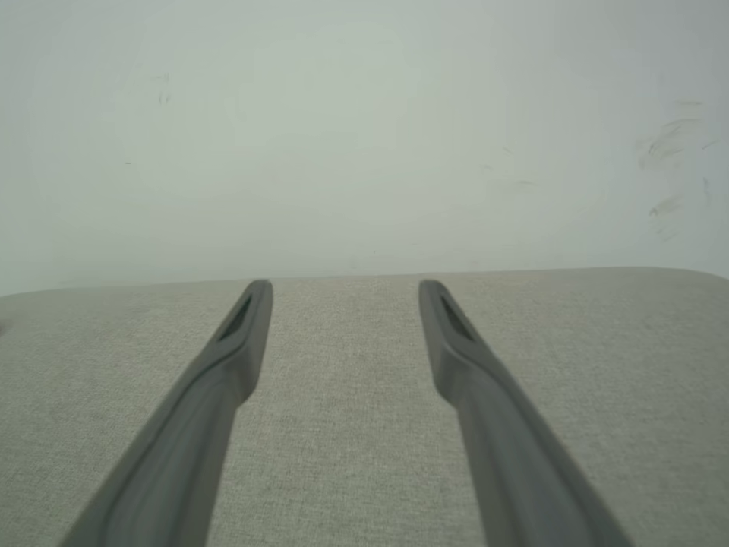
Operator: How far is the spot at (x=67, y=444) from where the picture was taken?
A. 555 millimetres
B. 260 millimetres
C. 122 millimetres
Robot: B.
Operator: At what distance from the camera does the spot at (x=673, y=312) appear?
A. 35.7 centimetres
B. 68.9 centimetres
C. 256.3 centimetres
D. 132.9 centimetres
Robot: A.
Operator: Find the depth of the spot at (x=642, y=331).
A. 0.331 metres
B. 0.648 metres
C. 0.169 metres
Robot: A.
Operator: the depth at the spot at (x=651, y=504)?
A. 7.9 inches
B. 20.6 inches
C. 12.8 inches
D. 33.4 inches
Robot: A.
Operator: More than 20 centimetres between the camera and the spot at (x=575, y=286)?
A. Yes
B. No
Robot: A.
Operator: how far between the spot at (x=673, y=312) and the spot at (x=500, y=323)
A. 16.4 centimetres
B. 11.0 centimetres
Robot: A.
